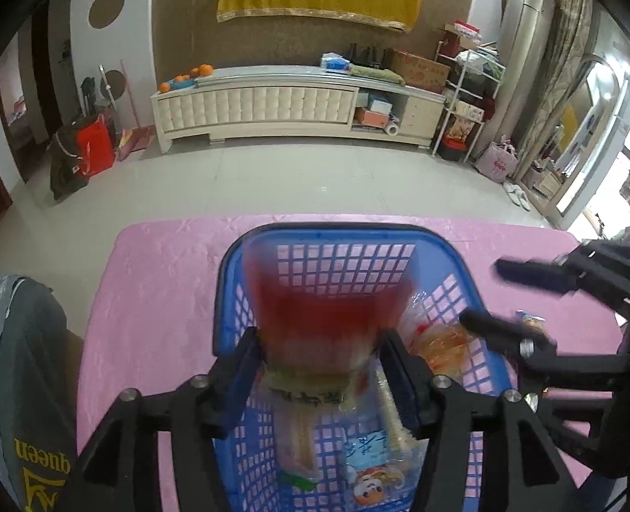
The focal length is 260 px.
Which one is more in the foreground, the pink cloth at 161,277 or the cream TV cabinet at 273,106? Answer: The pink cloth.
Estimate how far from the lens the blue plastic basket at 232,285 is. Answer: 15.3 centimetres.
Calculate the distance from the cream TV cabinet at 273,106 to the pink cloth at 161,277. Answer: 123.4 centimetres.
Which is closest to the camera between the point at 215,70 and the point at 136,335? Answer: The point at 136,335.
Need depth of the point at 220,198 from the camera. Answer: 103.1 centimetres.
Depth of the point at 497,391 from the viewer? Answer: 11.9 centimetres.
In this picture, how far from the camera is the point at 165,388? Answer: 20.6 centimetres.
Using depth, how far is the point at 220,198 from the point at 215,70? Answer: 84.9 centimetres.
